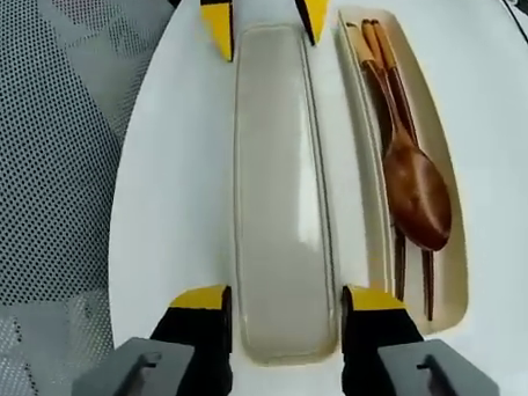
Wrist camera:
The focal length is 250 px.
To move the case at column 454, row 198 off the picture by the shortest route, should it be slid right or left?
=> right
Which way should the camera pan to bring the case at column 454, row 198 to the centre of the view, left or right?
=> right
